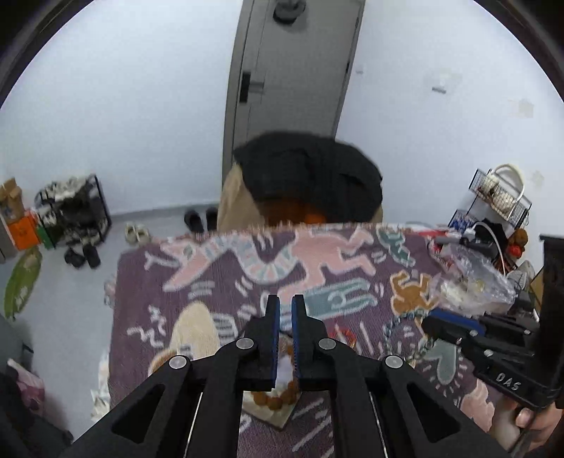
**Question:** Which is the more distant of point (200, 262) and point (115, 324)? Answer in a sentence.
**Answer:** I'd go with point (200, 262).

**Question:** farther from camera: point (110, 255) or point (197, 356)? Answer in a sentence.
**Answer:** Point (110, 255) is deeper.

**Question:** How far is point (208, 208) from where the picture was taken? Tell me briefly.
**Answer:** Depth: 67.1 in.

**Question:** How much distance separates the camera from point (312, 126)? Answer in a sentence.
**Answer:** It's 59.3 in away.

**Question:** Point (115, 324) to point (245, 80), how far? Tell me briefly.
**Answer:** About 58.5 in.

**Question:** What's the depth to point (245, 80)? Tell me briefly.
**Answer:** Depth: 43.9 in.

